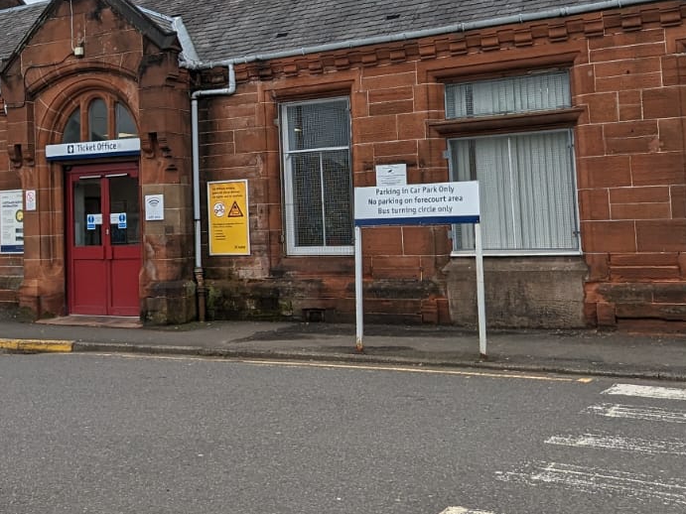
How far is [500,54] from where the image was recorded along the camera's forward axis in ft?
41.9

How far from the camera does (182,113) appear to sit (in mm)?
14327

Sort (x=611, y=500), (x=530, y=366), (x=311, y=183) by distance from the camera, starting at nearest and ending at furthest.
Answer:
(x=611, y=500) < (x=530, y=366) < (x=311, y=183)

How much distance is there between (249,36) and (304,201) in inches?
122

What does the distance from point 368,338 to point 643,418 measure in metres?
4.87

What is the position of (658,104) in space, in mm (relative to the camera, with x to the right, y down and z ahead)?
(4035, -2004, 11998)

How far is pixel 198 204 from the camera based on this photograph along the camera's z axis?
48.0ft

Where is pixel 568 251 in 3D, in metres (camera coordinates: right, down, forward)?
(3.03, -0.12, 12.77)

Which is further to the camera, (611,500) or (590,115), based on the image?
(590,115)

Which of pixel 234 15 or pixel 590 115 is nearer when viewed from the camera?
pixel 590 115

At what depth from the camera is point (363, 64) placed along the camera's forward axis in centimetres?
1355

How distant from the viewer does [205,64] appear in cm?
1461

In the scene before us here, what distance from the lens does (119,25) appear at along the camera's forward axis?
46.6 feet

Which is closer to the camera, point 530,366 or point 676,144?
point 530,366

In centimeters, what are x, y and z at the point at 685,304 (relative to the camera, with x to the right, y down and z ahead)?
(422, 54, 1192)

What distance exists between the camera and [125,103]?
14.4 meters

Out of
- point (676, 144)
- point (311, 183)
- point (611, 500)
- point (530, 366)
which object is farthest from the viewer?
point (311, 183)

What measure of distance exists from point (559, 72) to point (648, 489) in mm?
8235

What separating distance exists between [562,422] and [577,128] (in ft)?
20.3

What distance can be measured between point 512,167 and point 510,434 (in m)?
6.90

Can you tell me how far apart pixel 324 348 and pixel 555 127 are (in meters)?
4.60

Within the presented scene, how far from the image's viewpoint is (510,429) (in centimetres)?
703

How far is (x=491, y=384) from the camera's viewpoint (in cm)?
896
